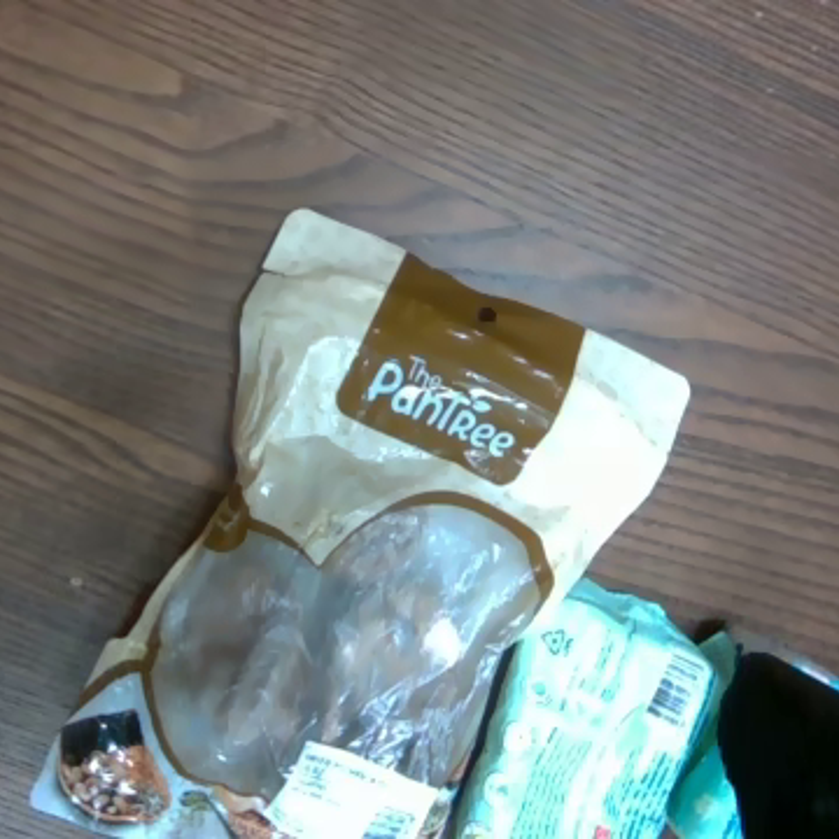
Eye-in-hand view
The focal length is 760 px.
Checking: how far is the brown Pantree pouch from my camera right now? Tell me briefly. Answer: Approximately 25.2 cm.
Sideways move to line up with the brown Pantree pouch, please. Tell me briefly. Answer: 3.9 cm to the right to line up with the brown Pantree pouch.
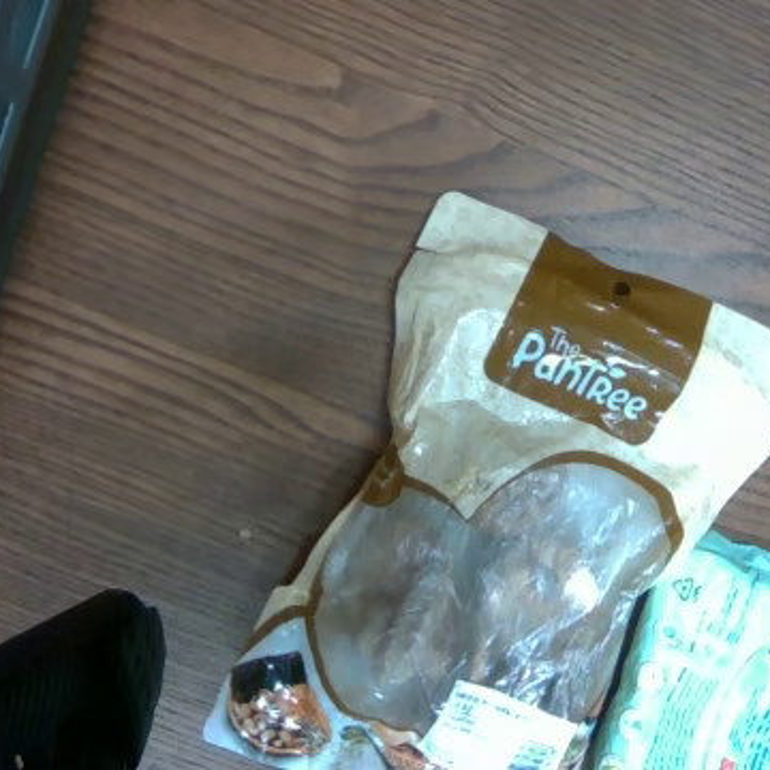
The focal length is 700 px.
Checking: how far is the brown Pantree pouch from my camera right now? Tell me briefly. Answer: Approximately 25.2 cm.
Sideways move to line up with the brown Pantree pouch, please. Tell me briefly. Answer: 3.9 cm to the right to line up with the brown Pantree pouch.
